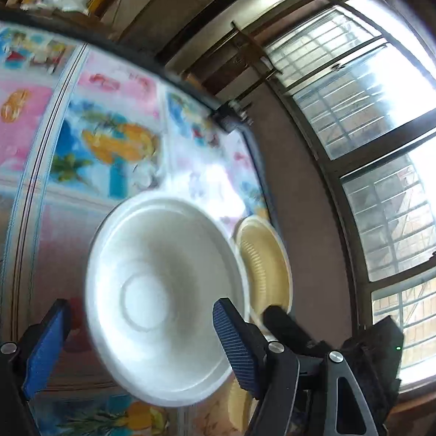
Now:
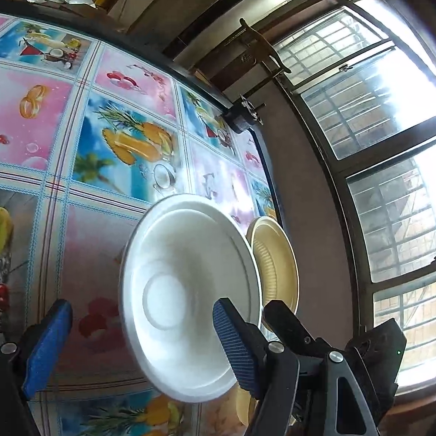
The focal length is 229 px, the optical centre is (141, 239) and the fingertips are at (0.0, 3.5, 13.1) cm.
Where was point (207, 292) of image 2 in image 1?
[190, 292]
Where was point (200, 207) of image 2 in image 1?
[177, 204]
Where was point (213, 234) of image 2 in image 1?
[193, 233]
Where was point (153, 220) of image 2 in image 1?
[124, 217]
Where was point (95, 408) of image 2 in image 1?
[72, 410]
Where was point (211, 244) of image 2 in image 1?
[192, 244]
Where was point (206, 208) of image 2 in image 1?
[183, 206]
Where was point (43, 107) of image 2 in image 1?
[24, 111]
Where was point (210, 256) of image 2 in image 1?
[192, 255]
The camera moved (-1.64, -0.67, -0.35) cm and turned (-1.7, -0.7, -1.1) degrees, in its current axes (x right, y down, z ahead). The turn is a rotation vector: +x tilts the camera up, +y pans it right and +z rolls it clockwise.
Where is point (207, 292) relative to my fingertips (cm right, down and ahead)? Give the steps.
Match in image 1: (190, 292)
Lens distortion: too large to triangulate
Estimated depth: about 20.9 cm
Right of the camera: about 6.3 cm
Down from the camera: about 5.1 cm
Offset = (right, down, depth) - fingertips = (6.3, 5.1, 20.9) - (0.0, 3.5, 13.1) = (6.3, 1.6, 7.8) cm
If I closed now, would that point be between the fingertips? no
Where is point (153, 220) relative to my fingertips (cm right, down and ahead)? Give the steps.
Match in image 1: (124, 217)
Lens distortion: small
Without the rotation = (124, 217) rotated by (1.7, 0.7, 1.1) degrees = (127, 210)
Shift in x = 127 - 153 = -26 px
Pixels from centre = 127 - 141 = -14 px
Depth = (focal length * move right - pixels from centre * move ahead) / shift = (229 * (-1.64) - (-14) * (-0.35)) / (-26) = (-375.56 - 4.9) / (-26) = -380.46 / (-26) = 14.6 cm
Right of the camera = (x - centre x) * depth / focal length = (153 - 141) * 14.6 / 229 = 0.8 cm
Down from the camera = (y - centre y) * depth / focal length = (220 - 239) * 14.6 / 229 = -1.2 cm
Offset = (right, down, depth) - fingertips = (0.8, -1.2, 14.6) - (0.0, 3.5, 13.1) = (0.8, -4.7, 1.5) cm
If I closed now, would that point be between the fingertips? no
